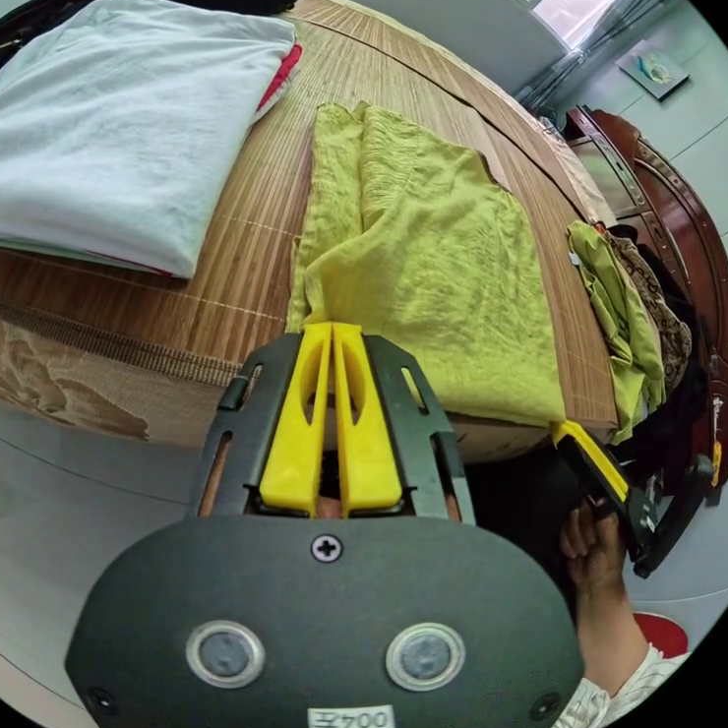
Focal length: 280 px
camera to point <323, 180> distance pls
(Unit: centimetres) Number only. 19.3
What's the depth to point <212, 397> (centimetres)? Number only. 16.9
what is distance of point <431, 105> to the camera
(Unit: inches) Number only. 16.6
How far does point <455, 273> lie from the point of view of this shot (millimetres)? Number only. 252
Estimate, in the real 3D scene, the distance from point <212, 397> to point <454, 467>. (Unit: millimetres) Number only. 158
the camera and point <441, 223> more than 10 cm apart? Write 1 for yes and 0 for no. 1
